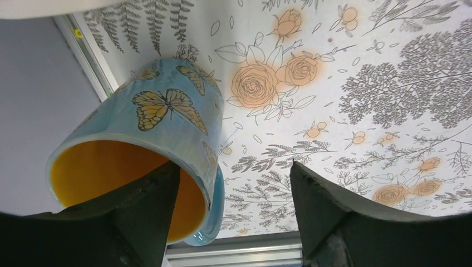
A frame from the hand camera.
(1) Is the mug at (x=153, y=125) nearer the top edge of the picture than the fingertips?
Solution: Yes.
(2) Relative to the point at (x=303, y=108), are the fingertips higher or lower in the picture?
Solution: The fingertips are lower in the picture.
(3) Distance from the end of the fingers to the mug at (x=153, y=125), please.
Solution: Estimated at 5.6 cm.
